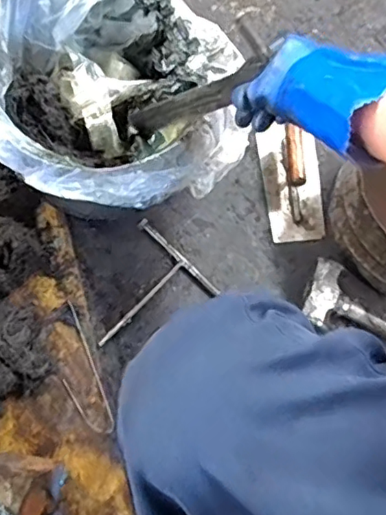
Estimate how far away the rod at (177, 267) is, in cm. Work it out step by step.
Opposite edges: (97, 345), (220, 290)
Real size ≈ 19.6 cm
Size in the image = √((220 - 97)² + (345 - 290)²) = 135 px
Focal length ≈ 540 px
Distance from the camera = focal length · real size / size in the image = 540 · 19.6 / 135 = 78.4 cm
